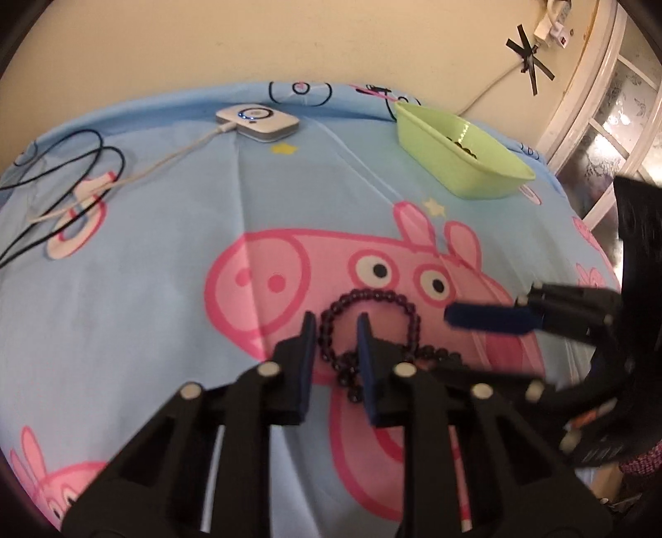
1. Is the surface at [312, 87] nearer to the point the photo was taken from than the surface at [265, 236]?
no
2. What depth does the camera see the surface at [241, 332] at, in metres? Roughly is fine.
Approximately 0.12 m.
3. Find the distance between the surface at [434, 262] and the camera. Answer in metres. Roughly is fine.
It's about 0.18 m away.
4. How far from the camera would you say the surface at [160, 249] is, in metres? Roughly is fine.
0.14 m or so.
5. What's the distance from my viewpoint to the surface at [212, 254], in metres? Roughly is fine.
It's roughly 0.14 m from the lens.
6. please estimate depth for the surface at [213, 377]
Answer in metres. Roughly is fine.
Roughly 0.10 m.
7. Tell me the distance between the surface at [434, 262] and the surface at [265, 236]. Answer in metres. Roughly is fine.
I'd say 0.12 m.
